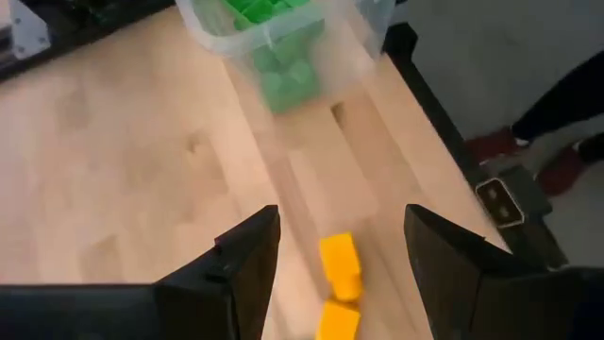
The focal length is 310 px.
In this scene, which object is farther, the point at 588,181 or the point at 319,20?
the point at 588,181

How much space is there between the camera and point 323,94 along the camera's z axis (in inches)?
13.85

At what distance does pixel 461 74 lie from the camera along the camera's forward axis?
1295mm

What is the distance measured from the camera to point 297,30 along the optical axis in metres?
0.237

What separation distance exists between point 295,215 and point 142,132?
0.727 ft

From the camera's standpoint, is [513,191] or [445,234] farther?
[513,191]

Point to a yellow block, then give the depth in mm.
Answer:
(340, 266), 269 mm

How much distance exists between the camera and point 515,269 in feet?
0.208

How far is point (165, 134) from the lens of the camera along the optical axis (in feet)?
1.218

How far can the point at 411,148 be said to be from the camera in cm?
32.4

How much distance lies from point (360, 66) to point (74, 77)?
1.283 ft

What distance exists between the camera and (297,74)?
0.291 meters

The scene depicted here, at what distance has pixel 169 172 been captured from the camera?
35.5 centimetres

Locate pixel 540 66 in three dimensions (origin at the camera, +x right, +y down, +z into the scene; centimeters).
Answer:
(98.6, -44.5, 126.4)

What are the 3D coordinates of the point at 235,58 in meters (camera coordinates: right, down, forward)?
(-0.054, -0.090, 0.238)

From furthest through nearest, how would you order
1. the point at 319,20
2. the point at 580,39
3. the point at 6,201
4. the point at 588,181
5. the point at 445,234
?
the point at 580,39
the point at 588,181
the point at 6,201
the point at 319,20
the point at 445,234

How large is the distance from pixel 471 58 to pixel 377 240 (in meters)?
1.327

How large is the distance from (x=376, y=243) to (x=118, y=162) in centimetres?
31.6
